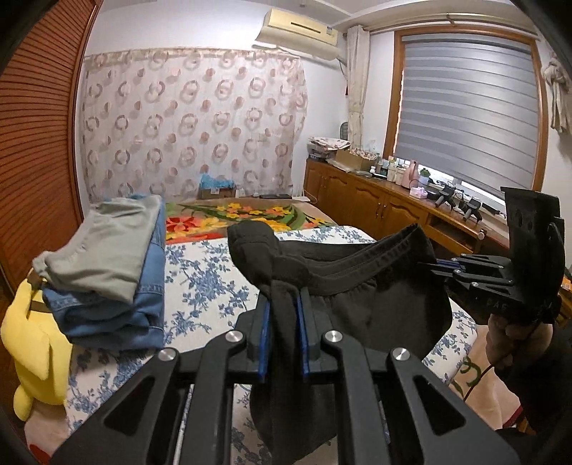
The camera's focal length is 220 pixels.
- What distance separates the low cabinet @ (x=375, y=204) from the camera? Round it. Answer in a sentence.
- The low cabinet @ (x=375, y=204) appears at a camera distance of 160 cm.
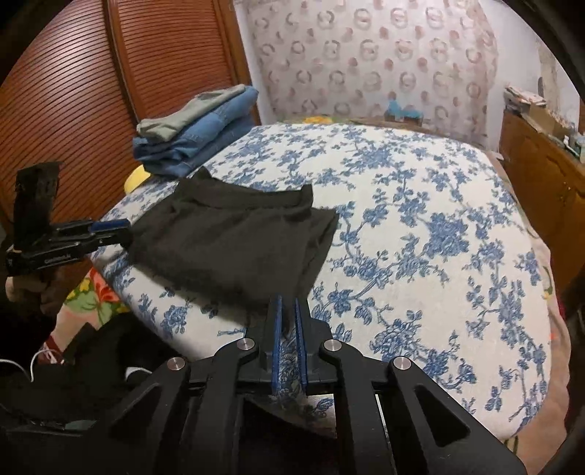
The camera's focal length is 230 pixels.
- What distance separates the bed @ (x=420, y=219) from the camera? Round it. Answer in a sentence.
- The bed @ (x=420, y=219) appears at a camera distance of 20 cm.
